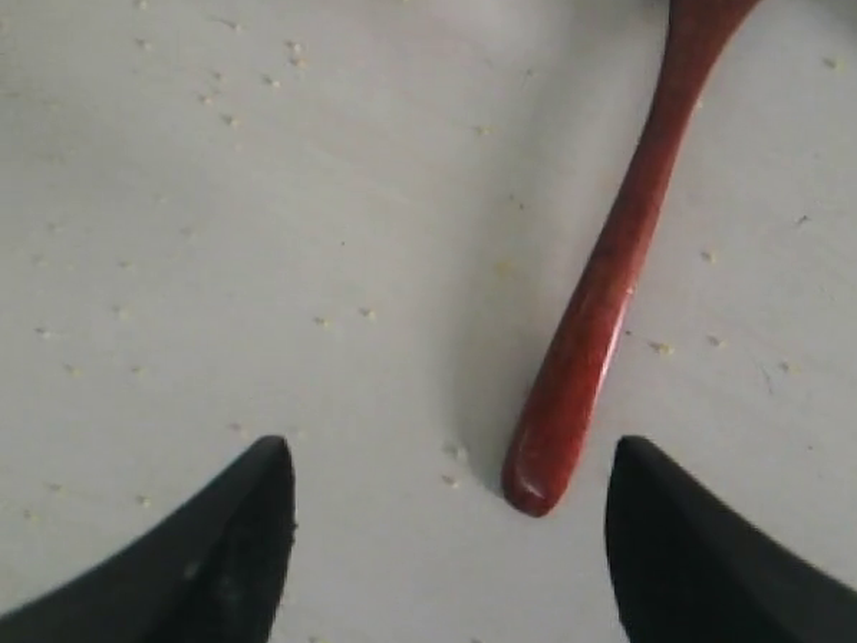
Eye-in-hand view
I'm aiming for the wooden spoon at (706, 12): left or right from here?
Right.
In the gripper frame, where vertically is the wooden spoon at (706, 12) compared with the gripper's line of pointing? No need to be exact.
Up: 0.08 meters.
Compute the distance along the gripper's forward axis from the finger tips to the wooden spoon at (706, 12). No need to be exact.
0.07 meters.
